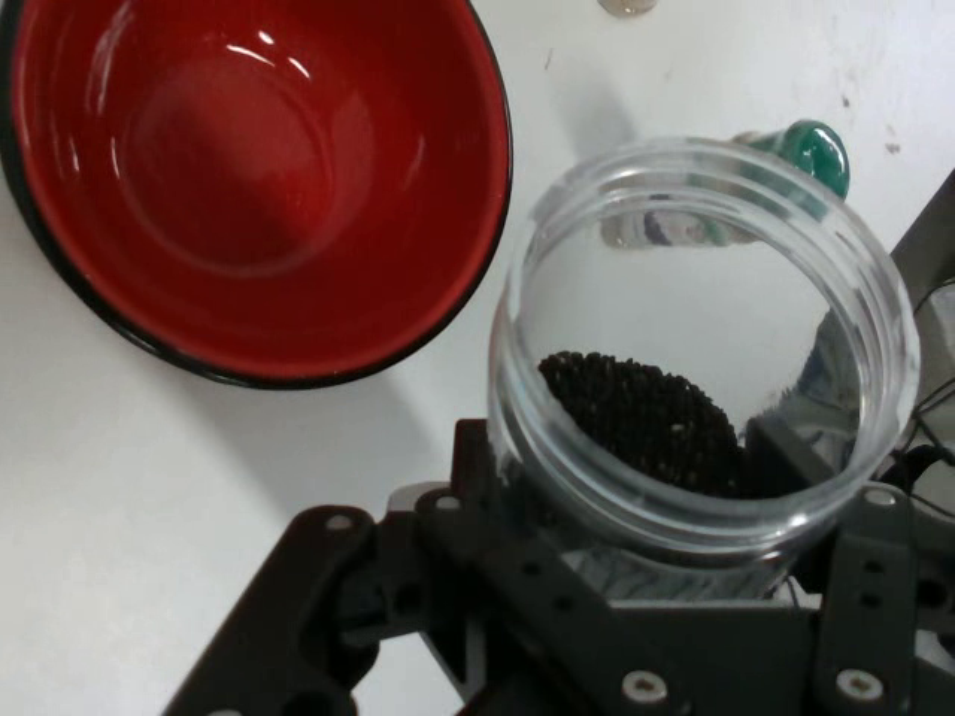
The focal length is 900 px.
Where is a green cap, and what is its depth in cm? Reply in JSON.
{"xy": [812, 151], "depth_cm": 32.6}
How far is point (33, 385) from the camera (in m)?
0.288
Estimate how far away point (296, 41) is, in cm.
31.5
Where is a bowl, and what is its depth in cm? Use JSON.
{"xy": [254, 166], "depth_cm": 31.7}
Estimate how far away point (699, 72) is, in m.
0.441
